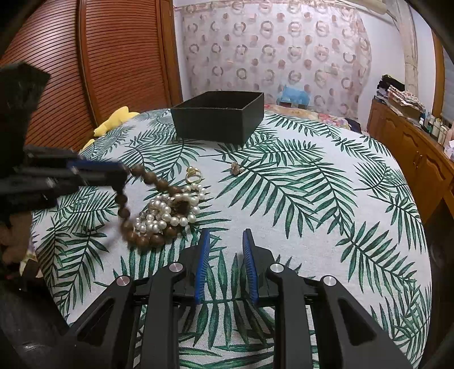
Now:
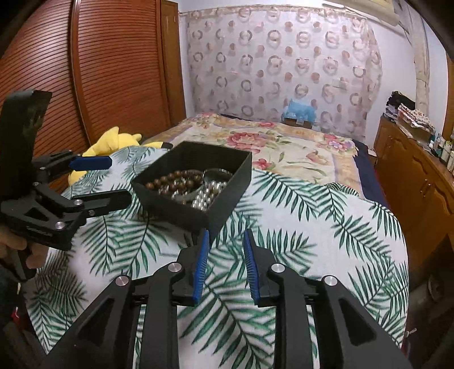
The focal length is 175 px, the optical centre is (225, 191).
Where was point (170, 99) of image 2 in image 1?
[171, 86]
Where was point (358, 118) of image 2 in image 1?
[350, 101]
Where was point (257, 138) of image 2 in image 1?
hidden
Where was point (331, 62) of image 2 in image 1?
[322, 49]
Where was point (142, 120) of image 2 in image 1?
[147, 104]
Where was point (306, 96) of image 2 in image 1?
[299, 81]
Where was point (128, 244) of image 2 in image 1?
[168, 156]
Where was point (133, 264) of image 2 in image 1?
[176, 166]
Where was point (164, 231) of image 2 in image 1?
[201, 144]
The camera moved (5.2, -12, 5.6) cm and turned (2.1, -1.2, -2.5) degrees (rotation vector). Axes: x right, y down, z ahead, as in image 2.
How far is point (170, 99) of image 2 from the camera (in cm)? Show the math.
Match in image 1: (171, 86)
Lens distortion: too large to triangulate
Depth ≈ 126.0 cm
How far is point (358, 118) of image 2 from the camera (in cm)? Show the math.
Match in image 1: (350, 101)
Lens distortion: too large to triangulate
Depth ≈ 139.0 cm
